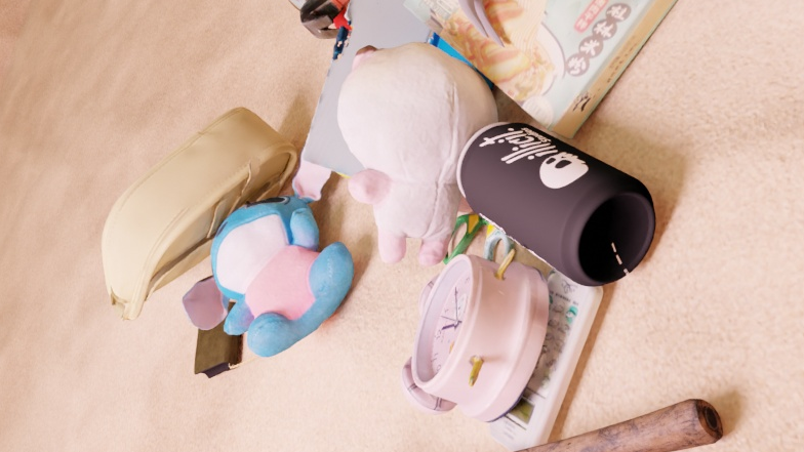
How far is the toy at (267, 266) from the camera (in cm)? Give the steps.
Opposite edges: (301, 195), (229, 336)
Physical span ≈ 15.7 cm
Apparent span = √((301 − 229)² + (336 − 195)²) = 158 px
Focal length ≈ 940 px
Distance = focal length × physical span / apparent span = 940 × 15.7 / 158 = 93.4 cm
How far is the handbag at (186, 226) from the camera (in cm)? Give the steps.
Opposite edges: (105, 285), (280, 134)
Physical span ≈ 25.0 cm
Apparent span = √((280 − 105)² + (285 − 134)²) = 231 px
Distance = focal length × physical span / apparent span = 940 × 25.0 / 231 = 101.7 cm
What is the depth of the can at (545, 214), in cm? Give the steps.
Opposite edges: (462, 156), (648, 251)
Physical span ≈ 15.0 cm
Apparent span = √((648 − 462)² + (251 − 156)²) = 209 px
Distance = focal length × physical span / apparent span = 940 × 15.0 / 209 = 67.5 cm
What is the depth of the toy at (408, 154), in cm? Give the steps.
Opposite edges: (423, 43), (423, 266)
Physical span ≈ 17.8 cm
Apparent span = 266 − 43 = 223 px
Distance = focal length × physical span / apparent span = 940 × 17.8 / 223 = 75.0 cm
